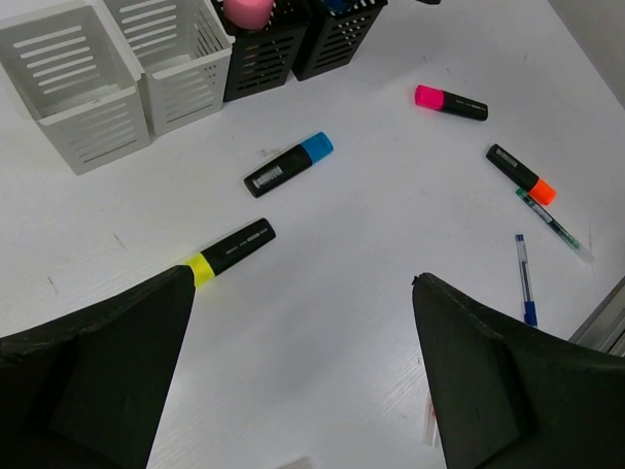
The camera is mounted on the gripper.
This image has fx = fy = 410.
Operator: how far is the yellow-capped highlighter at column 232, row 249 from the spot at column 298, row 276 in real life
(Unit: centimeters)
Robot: 7.4
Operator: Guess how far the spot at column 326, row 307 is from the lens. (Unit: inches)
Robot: 16.4
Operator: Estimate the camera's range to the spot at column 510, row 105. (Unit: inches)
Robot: 22.1
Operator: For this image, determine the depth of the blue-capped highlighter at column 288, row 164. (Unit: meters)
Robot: 0.426
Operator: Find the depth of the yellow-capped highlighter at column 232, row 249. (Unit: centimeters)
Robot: 38.8
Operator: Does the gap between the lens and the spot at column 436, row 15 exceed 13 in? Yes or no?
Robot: yes
